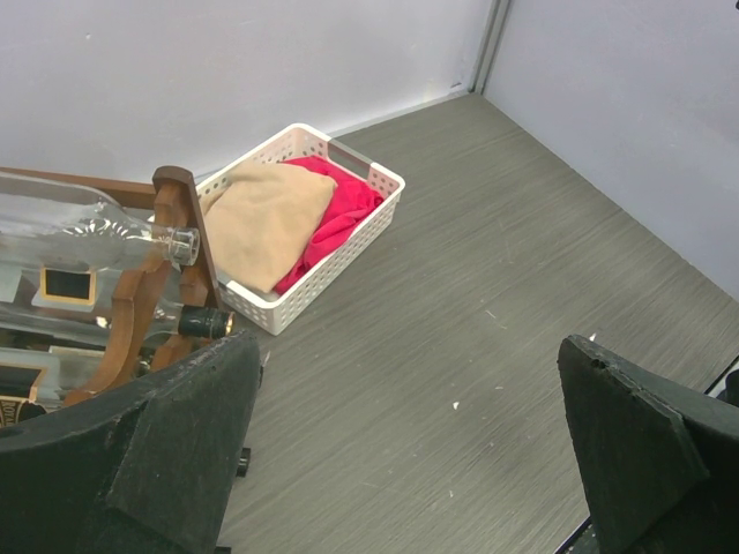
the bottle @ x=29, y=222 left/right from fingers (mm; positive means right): -279
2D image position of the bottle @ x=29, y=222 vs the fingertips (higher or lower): higher
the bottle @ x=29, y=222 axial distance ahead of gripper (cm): 18.1
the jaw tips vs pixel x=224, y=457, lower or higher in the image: higher
